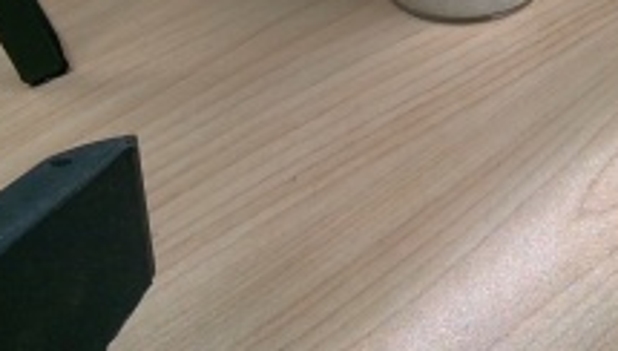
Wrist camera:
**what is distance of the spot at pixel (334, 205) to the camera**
roughly 13.4 cm

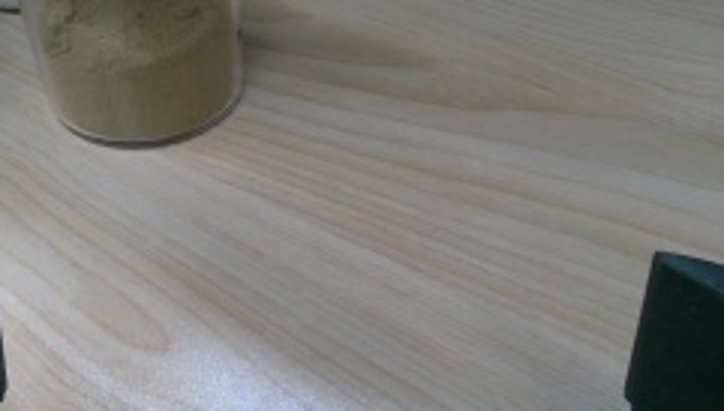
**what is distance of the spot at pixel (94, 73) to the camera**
roughly 13.4 cm

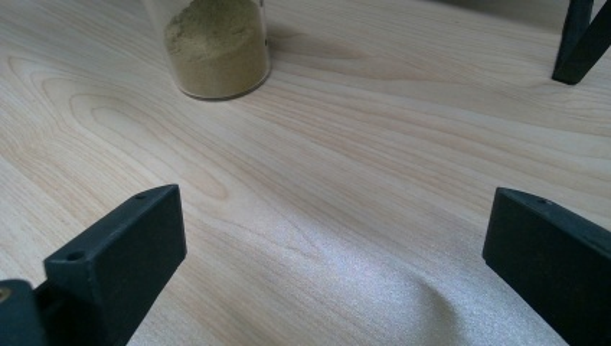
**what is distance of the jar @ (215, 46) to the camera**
roughly 13.0 cm

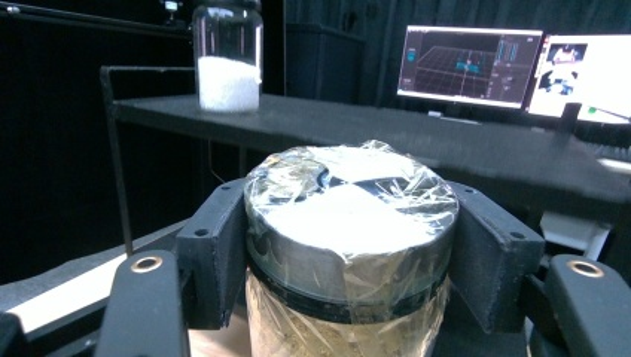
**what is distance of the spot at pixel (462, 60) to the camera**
roughly 171.5 cm

